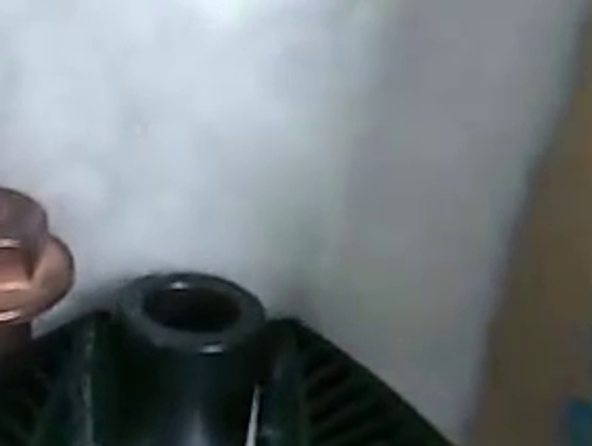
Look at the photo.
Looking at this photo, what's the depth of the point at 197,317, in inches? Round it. ~4 in
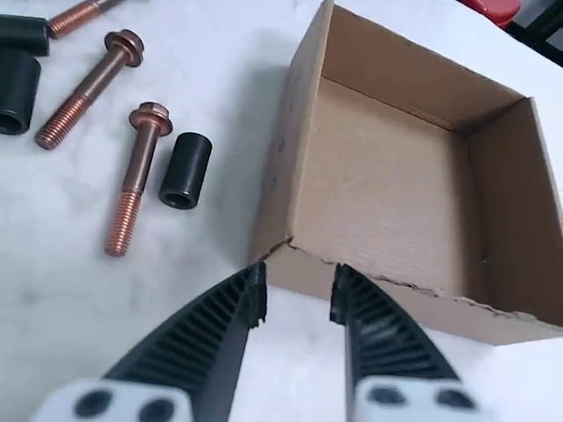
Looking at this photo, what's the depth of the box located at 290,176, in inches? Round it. ~6 in
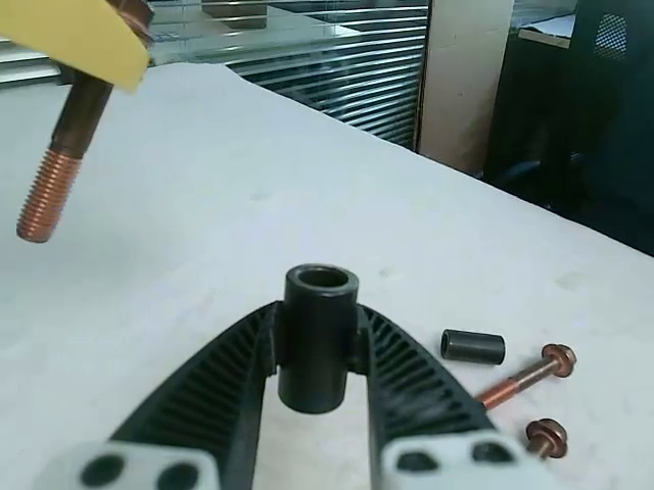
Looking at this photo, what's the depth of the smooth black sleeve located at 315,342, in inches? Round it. ~4 in
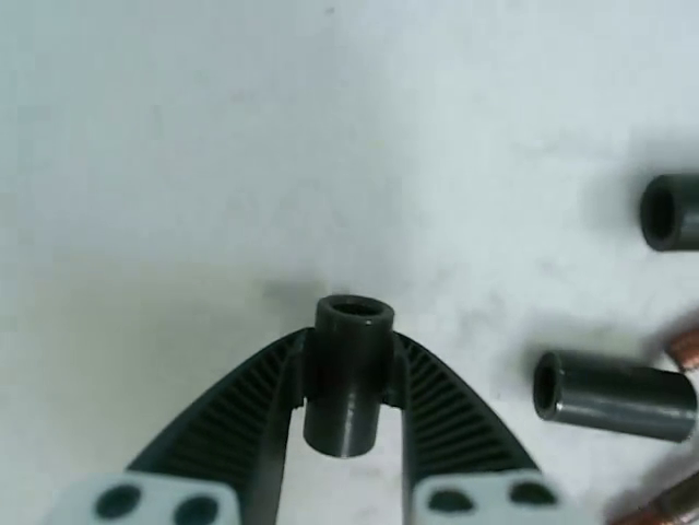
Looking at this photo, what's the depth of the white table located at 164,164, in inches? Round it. ~5 in
